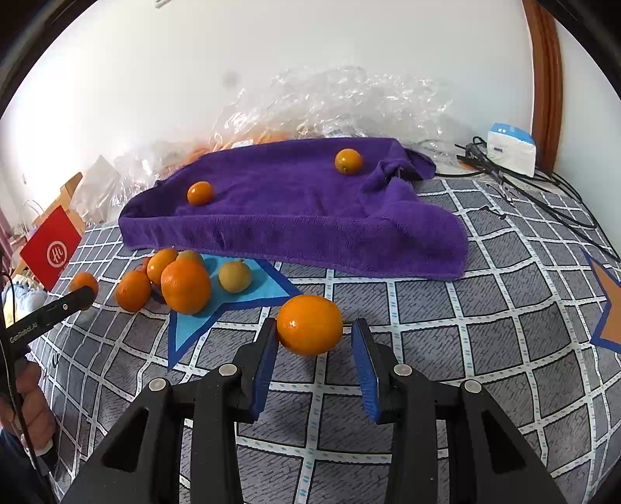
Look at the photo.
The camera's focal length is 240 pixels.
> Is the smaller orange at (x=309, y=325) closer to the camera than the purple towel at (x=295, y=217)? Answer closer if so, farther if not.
Closer.
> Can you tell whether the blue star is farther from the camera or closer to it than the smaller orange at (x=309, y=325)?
Farther.
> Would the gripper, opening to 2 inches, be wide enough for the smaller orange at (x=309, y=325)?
Yes.
